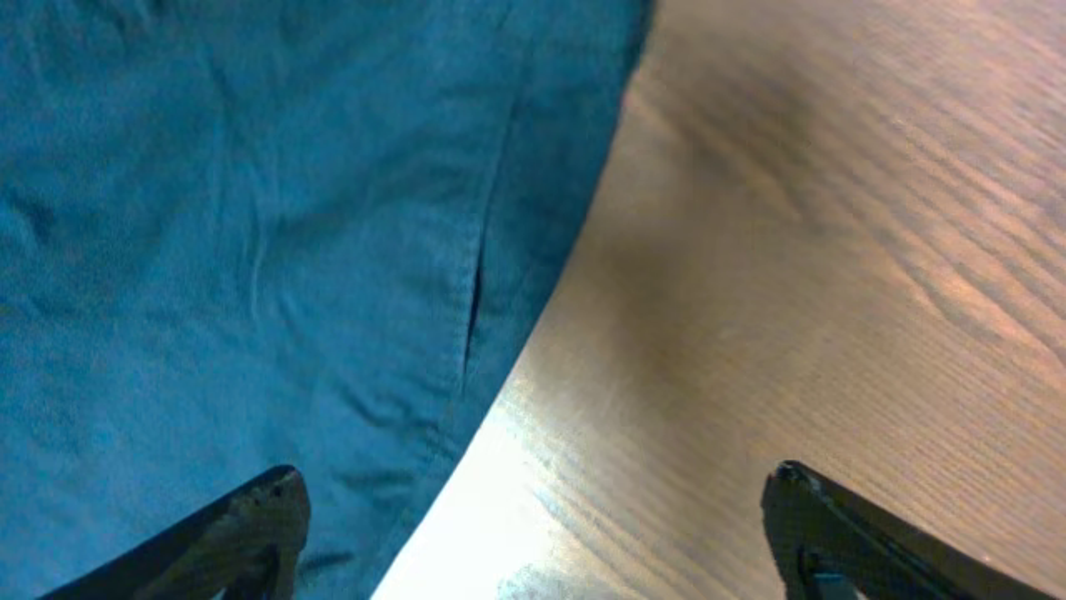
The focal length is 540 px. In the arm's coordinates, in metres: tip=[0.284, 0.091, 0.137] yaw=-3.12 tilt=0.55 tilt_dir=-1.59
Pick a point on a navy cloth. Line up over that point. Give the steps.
Navy cloth: at (302, 167)
Spot straight below the gripper: (526, 406)
Offset right in the picture ≈ -0.103 m
Offset up in the picture ≈ 0.107 m
Picture right, in the arm's axes = (cos(yaw), sin(yaw)) = (cos(-3.12), sin(-3.12)) = (-1.000, -0.022)
Picture up, in the arm's axes = (-sin(yaw), cos(yaw)) = (0.022, -1.000)
Move = offset right × picture right + offset up × picture up = -0.103 × (-1.000, -0.022) + 0.107 × (0.022, -1.000) = (0.105, -0.105) m
Target = tip + move = (0.284, 0.091) + (0.105, -0.105) = (0.389, -0.014) m
Length of the move = √(0.105² + (-0.105)²) = 0.148 m
Lined up to begin with (within 0.02 m)? 0.148 ≥ 0.02, so no
